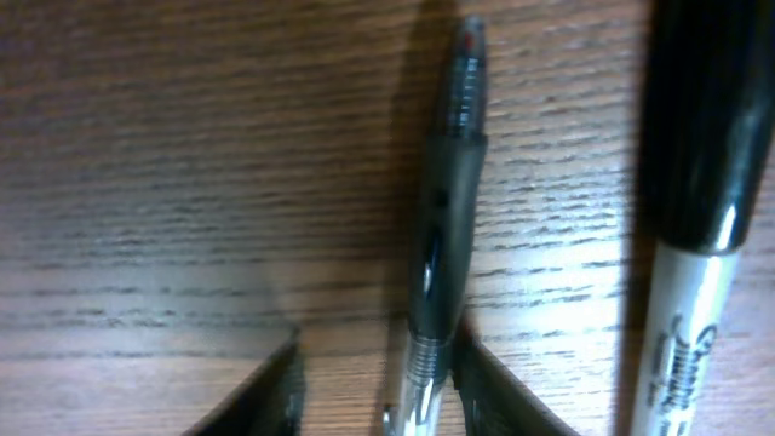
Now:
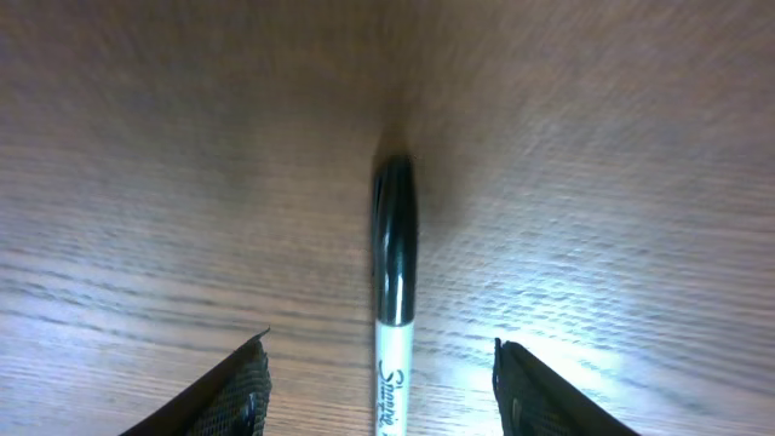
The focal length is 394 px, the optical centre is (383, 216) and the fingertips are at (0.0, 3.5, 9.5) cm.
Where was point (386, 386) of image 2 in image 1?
[685, 355]
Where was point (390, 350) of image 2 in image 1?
[700, 296]
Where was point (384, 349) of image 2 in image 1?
[684, 295]
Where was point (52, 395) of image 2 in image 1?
out of view
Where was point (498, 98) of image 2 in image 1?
out of view
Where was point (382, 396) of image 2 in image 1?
[672, 370]
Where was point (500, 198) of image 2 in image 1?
out of view
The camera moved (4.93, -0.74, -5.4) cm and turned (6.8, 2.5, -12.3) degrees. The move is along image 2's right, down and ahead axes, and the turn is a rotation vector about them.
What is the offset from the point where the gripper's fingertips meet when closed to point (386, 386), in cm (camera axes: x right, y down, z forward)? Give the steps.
Same point in image 1: (685, 355)
Lens distortion: small
Corrected for the turn = (685, 355) rotated by (-6.8, -2.5, 12.3) degrees = (634, 467)
Shift in x = 634 − 386 = 248 px
Pixels from centre = 634 − 383 = 251 px
Depth = (focal length × move right − pixels from centre × move ahead) ÷ shift = (394 × 4.93 − 251 × (-5.4)) ÷ 248 = (1942.42 − (-1355.4)) ÷ 248 = 3297.82 ÷ 248 = 13.3 cm
Right of the camera = (x − centre x) × depth ÷ focal length = (386 − 383) × 13.3 ÷ 394 = 0.1 cm
Down from the camera = (y − centre y) × depth ÷ focal length = (386 − 216) × 13.3 ÷ 394 = 5.7 cm
From the fingertips = (right, down, depth) − fingertips = (0.1, 5.7, 13.3) − (0.0, 3.5, 9.5) = (0.1, 2.2, 3.8) cm
Would closing now pinch that exact spot? no
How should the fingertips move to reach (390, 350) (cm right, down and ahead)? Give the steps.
Same point in image 1: (700, 296)
Lens distortion: small
Corrected for the turn = (700, 296) rotated by (-6.8, -2.5, 12.3) degrees = (656, 408)
Shift in x = 656 − 390 = 266 px
Pixels from centre = 656 − 383 = 273 px
Depth = (focal length × move right − pixels from centre × move ahead) ÷ shift = (394 × 4.93 − 273 × (-5.4)) ÷ 266 = (1942.42 − (-1474.2)) ÷ 266 = 3416.62 ÷ 266 = 12.8 cm
Right of the camera = (x − centre x) × depth ÷ focal length = (390 − 383) × 12.8 ÷ 394 = 0.2 cm
Down from the camera = (y − centre y) × depth ÷ focal length = (350 − 216) × 12.8 ÷ 394 = 4.4 cm
From the fingertips = (right, down, depth) − fingertips = (0.2, 4.4, 12.8) − (0.0, 3.5, 9.5) = (0.2, 0.9, 3.3) cm
Would closing now pinch that exact spot? no
